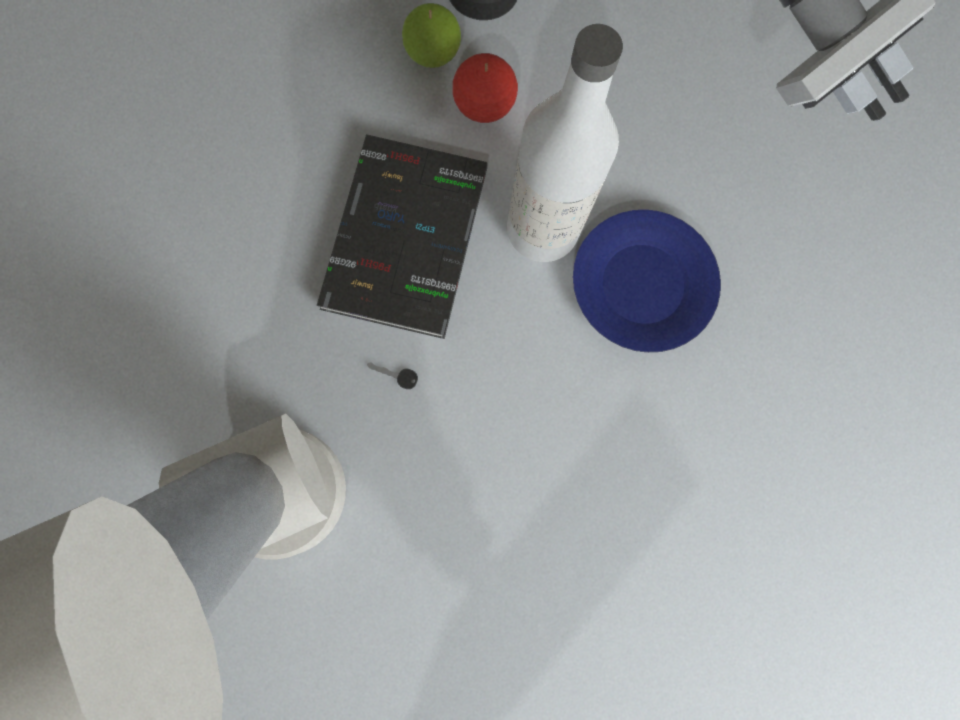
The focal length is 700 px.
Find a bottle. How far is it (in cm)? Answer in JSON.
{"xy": [566, 152], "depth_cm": 51.6}
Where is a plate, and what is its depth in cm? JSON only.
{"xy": [646, 281], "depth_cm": 71.6}
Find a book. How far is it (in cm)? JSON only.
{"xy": [403, 236], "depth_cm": 70.5}
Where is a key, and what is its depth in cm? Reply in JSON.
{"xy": [401, 376], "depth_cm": 69.1}
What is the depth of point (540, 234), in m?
0.650
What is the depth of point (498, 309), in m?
0.711
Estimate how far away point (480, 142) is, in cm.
74.5
